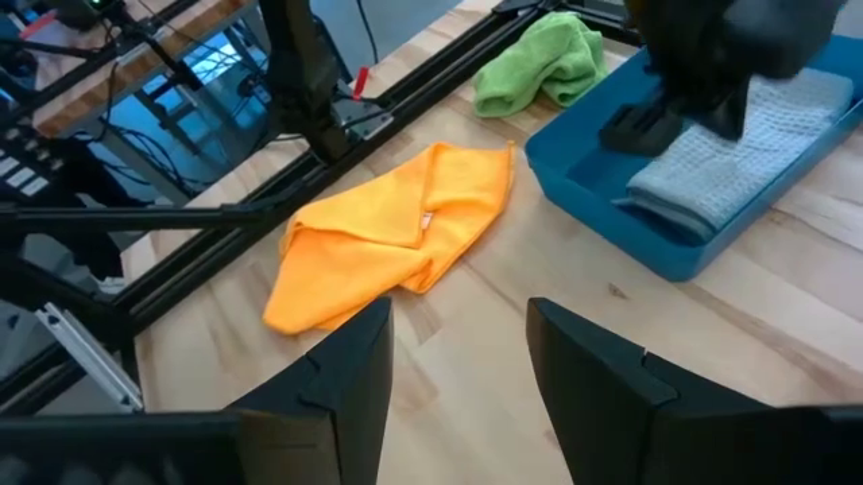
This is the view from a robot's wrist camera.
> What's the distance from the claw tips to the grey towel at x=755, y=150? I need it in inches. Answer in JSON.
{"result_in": 15.2}
